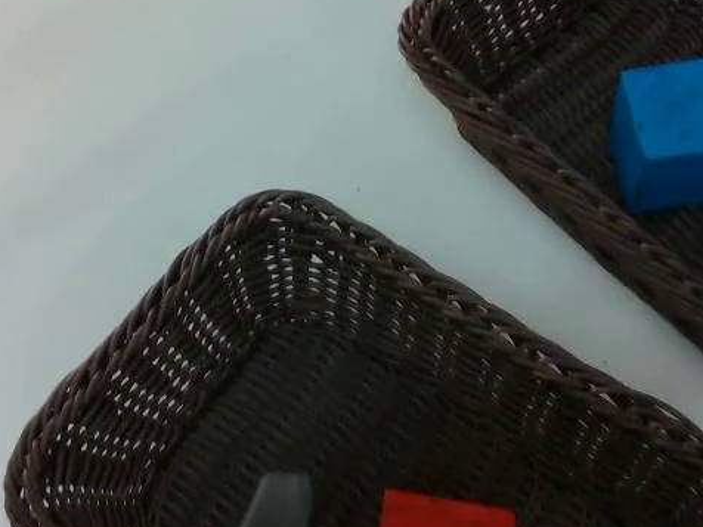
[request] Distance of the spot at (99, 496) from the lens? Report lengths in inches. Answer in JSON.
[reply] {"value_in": 15.1}
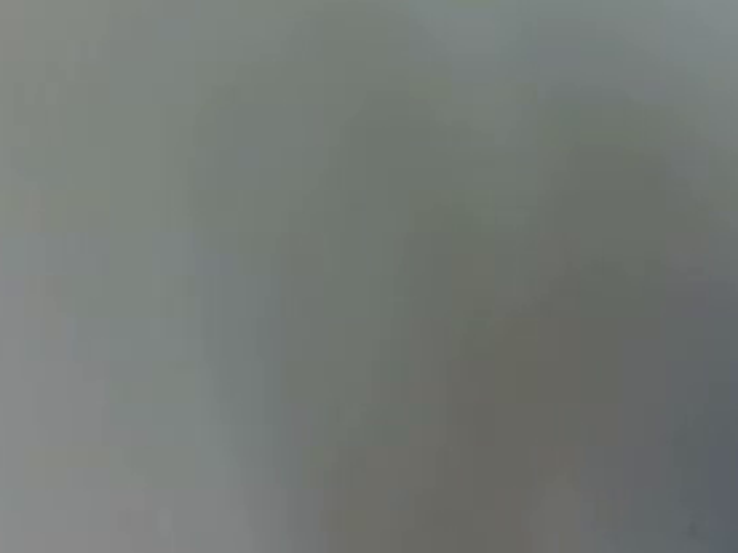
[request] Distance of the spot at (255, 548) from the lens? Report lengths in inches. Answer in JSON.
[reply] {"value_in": 5.6}
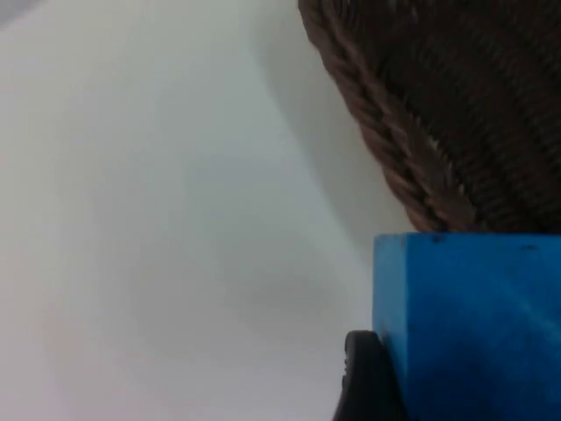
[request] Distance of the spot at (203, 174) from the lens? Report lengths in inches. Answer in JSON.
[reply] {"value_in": 12.5}
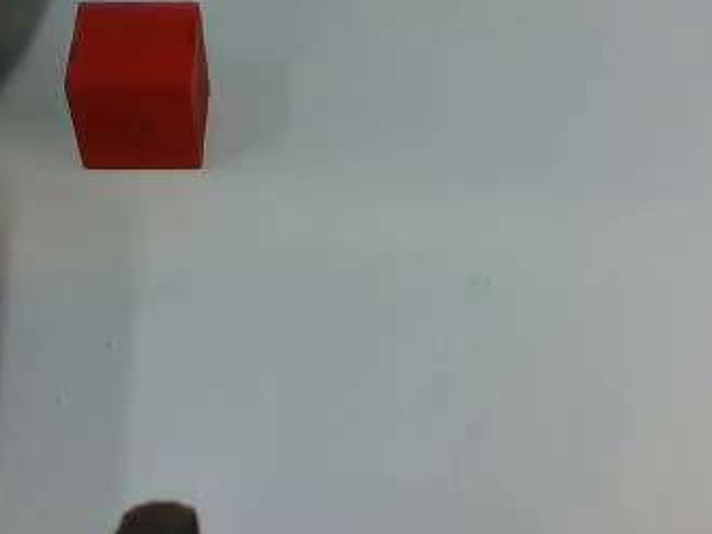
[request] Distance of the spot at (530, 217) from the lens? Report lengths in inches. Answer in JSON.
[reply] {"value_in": 20.0}
